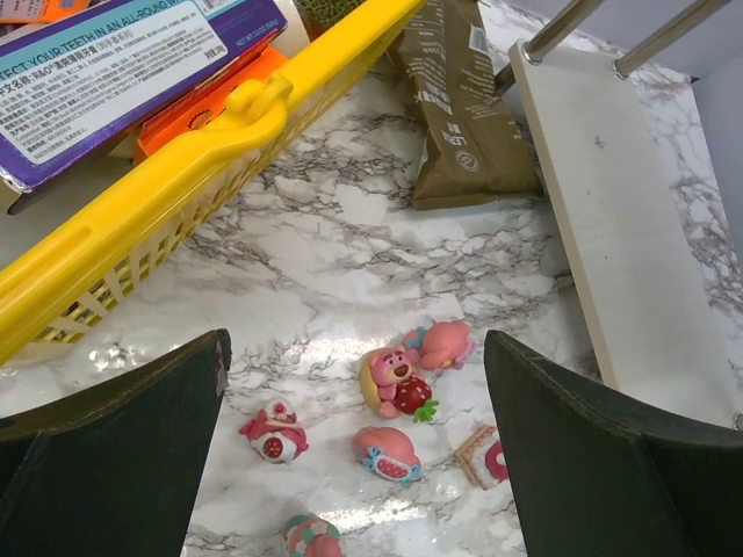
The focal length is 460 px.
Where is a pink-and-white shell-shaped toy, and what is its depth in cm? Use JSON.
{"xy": [274, 434], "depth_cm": 31.1}
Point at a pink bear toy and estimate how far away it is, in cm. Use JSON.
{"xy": [442, 347], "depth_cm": 38.8}
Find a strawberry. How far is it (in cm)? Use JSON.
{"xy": [413, 393], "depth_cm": 36.7}
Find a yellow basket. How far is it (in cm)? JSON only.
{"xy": [78, 273], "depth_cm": 12.7}
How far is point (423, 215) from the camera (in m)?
0.480
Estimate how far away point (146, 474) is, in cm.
9.6
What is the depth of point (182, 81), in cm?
22.4
